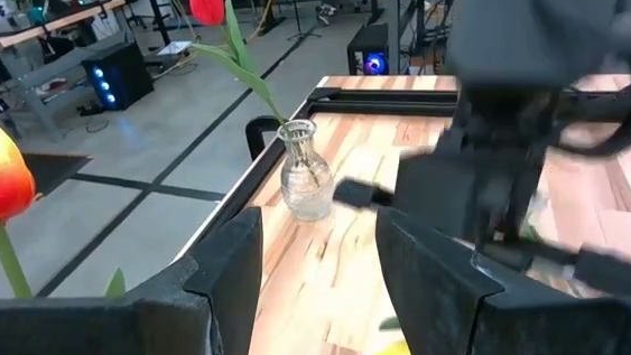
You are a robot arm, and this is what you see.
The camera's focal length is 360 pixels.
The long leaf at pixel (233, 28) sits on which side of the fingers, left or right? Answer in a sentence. Aligning the TCP with the long leaf at pixel (233, 28) requires a shift to the left.
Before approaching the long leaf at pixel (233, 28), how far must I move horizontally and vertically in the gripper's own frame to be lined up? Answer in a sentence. It's 0.061 m left and 0.058 m up in the gripper's frame.
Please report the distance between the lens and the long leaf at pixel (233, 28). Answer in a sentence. The picture puts the long leaf at pixel (233, 28) at a depth of 0.346 m.
